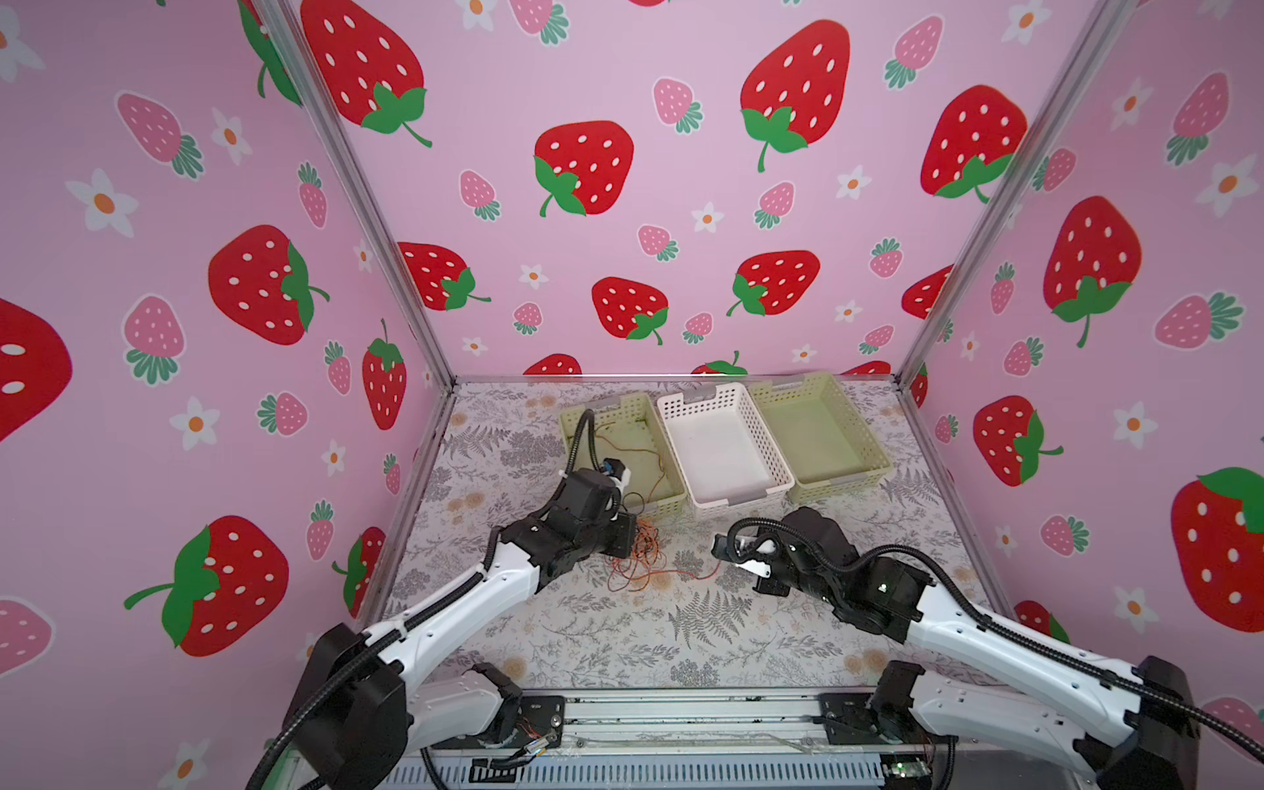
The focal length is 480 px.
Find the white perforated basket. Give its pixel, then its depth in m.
(718, 444), 1.090 m
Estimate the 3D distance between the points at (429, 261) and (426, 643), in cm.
82.9
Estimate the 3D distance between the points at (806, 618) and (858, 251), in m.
0.746
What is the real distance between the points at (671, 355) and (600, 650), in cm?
70.4
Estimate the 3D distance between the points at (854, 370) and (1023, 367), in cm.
41.0
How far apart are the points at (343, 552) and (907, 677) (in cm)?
94.9
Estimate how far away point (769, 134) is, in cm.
83.6
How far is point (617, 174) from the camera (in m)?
0.890
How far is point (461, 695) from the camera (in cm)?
57.7
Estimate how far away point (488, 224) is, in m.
0.959
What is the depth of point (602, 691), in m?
0.784
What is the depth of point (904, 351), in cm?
121.2
